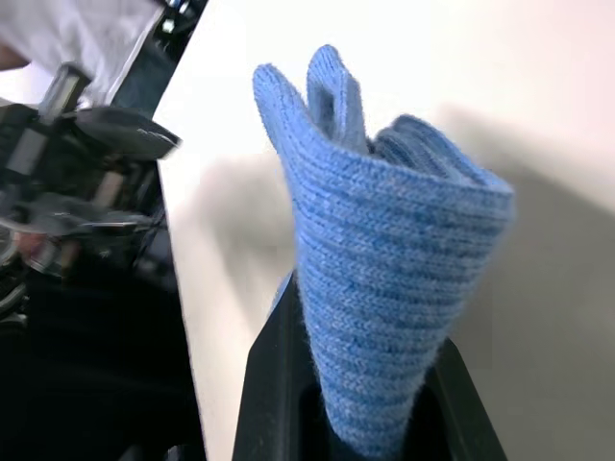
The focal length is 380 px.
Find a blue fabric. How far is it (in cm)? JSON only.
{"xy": [383, 279], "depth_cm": 5.0}
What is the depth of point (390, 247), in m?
0.049
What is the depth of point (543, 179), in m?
0.109
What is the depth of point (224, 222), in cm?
26.7
